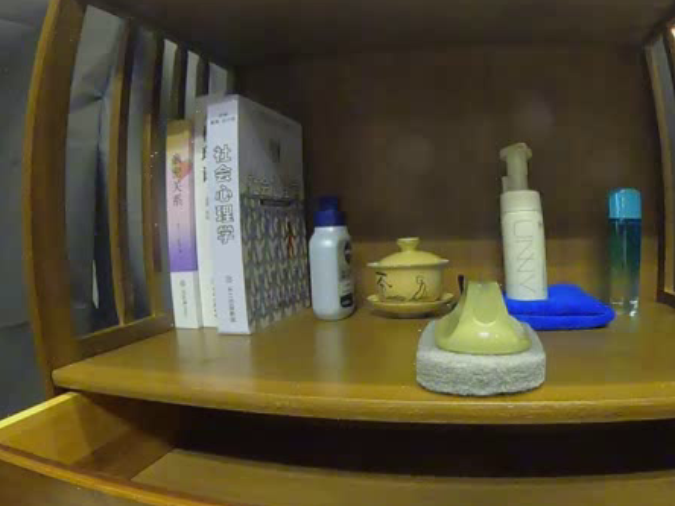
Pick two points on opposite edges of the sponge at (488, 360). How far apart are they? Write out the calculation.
Physical size ≈ 7.2 cm
Opposite edges: (417, 358), (544, 362)
Size in pixels = sqrt((544 - 417)^2 + (362 - 358)^2) = 127 px
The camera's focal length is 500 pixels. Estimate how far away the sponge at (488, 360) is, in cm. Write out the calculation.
Distance = focal length * physical size / size in pixels = 500 * 7.2 / 127 = 28.3 cm
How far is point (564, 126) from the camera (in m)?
0.539
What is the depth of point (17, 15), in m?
0.683
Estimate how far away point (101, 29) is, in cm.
89.9
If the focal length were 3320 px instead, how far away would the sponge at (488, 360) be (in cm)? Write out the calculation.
Distance = focal length * physical size / size in pixels = 3320 * 7.2 / 127 = 188.2 cm
